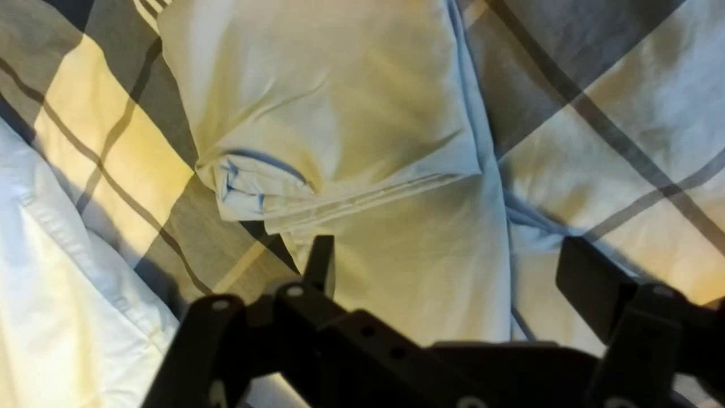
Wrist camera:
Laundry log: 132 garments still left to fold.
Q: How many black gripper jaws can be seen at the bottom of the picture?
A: There are two black gripper jaws.
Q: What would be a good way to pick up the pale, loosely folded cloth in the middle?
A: Pinch a raised fold or edge of the cloth gently and lift it slowly so it doesn't snag or unfold.
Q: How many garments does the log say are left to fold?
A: The log says 132 garments are left to fold.
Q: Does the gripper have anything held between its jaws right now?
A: No, the jaws are open and nothing is gripped between them.
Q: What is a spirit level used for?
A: A spirit level is used to check whether a surface is perfectly horizontal or vertical.
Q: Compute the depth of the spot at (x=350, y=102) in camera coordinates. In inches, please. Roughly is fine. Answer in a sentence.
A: The z-distance from the camera to the spot at (x=350, y=102) is 10 inches.
